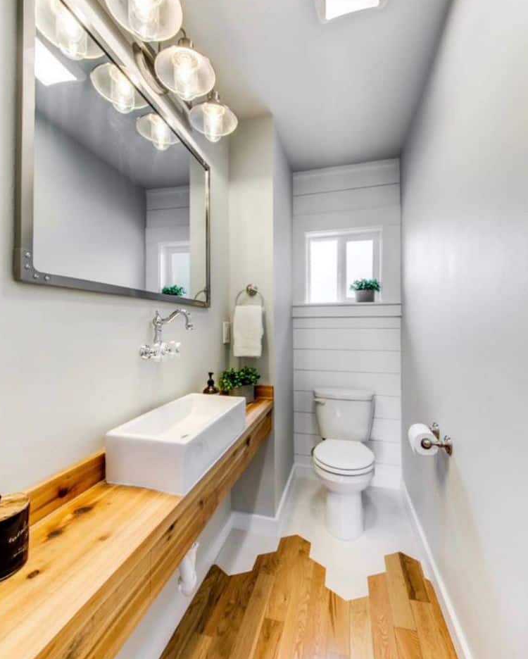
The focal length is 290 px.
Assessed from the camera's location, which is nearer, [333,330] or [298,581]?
[298,581]

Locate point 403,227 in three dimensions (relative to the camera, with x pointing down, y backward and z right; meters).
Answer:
(-0.76, -2.16, 1.05)

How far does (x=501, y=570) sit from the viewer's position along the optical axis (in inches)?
31.2

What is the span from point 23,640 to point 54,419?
0.46 metres

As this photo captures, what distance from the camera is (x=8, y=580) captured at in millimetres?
575

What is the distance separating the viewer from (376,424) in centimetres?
229

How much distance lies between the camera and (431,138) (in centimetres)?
140

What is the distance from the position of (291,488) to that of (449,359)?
1581mm

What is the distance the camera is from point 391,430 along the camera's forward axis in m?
2.27

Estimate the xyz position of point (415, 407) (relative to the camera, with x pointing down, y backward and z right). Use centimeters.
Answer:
(47, -179, 93)

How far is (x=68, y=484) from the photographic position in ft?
2.68

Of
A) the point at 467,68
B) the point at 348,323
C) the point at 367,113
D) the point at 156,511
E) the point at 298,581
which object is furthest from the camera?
the point at 348,323

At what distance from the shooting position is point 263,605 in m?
1.36

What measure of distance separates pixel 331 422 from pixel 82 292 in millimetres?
1867

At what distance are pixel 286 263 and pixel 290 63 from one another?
113 centimetres

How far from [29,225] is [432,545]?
2.05 meters

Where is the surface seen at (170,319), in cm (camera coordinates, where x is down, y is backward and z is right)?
(-5, -126, -40)

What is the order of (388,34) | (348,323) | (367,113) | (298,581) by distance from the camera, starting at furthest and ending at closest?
(348,323)
(367,113)
(298,581)
(388,34)

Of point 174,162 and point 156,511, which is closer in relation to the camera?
point 156,511

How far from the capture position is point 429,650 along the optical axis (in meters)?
1.15

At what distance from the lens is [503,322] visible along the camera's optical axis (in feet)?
2.55

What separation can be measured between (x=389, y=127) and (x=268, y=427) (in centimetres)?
208

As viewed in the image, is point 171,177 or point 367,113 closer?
point 171,177
